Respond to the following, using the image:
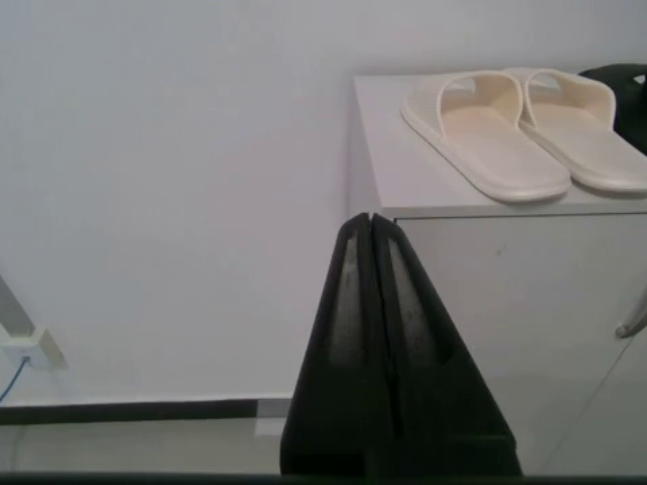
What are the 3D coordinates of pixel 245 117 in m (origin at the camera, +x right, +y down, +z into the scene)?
(-0.084, -0.135, 0.484)

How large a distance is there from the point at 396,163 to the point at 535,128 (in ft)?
0.354

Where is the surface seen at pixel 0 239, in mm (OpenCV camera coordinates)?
(-410, -4, 568)

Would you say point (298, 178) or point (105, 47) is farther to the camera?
point (298, 178)

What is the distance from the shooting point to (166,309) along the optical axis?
25.68 inches

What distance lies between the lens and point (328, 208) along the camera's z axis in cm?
55.4

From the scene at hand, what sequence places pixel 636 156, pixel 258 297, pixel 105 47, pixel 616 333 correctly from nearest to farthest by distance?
1. pixel 636 156
2. pixel 616 333
3. pixel 105 47
4. pixel 258 297

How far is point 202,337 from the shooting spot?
69.3cm

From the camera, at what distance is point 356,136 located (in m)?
0.410

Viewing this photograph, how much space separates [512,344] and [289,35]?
0.353 m

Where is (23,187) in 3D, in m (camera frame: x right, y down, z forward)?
(-0.352, -0.064, 0.525)

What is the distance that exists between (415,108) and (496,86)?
0.202 ft

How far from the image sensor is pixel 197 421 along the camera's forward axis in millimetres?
823

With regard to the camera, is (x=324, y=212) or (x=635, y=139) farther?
(x=324, y=212)

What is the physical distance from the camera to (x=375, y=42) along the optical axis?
17.58 inches

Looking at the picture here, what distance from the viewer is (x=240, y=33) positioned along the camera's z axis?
0.436 meters

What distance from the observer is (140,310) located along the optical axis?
25.69 inches

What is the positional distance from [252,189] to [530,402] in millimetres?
377

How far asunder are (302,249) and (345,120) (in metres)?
0.186

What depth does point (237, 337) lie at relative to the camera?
2.283 ft

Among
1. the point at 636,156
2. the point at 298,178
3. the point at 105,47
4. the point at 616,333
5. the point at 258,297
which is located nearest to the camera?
the point at 636,156

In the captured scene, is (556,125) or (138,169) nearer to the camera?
(556,125)

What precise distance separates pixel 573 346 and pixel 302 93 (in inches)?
13.96
